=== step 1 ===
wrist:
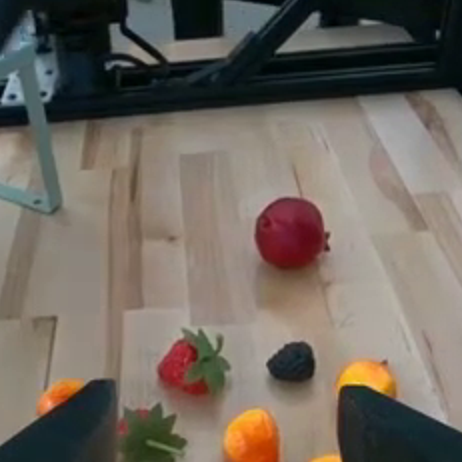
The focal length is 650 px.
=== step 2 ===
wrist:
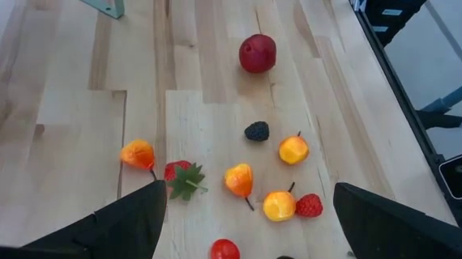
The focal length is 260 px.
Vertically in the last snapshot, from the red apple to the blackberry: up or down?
Down.

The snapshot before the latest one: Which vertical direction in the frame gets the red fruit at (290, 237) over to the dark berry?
Down.

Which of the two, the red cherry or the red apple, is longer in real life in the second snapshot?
The red apple.

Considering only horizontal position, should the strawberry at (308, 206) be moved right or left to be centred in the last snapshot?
Left.

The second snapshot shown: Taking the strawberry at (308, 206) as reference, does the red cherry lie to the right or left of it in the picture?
Left.

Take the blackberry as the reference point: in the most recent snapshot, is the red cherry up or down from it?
Down.

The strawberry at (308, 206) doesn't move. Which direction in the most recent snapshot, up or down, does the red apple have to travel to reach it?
Down.

